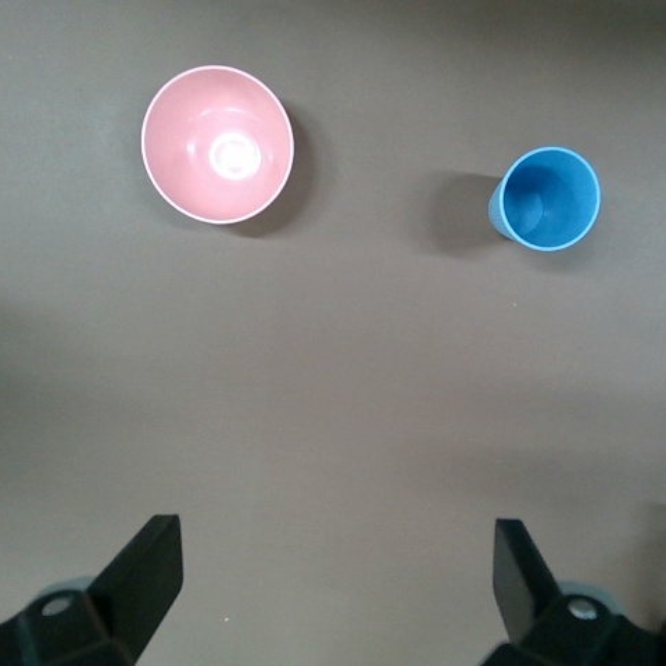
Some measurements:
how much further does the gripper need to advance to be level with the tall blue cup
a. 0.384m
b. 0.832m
a. 0.384m
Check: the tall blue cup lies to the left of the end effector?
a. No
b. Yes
a. No
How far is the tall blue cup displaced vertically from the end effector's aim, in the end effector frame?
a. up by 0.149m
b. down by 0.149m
a. up by 0.149m
